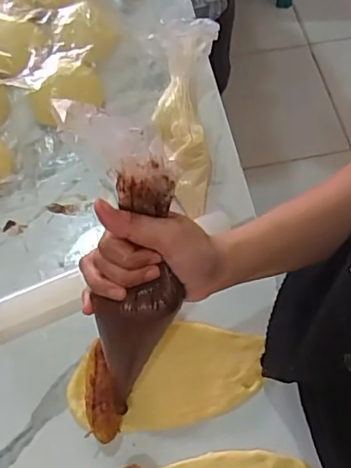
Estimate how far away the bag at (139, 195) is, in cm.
39.2
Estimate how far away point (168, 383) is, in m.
0.448
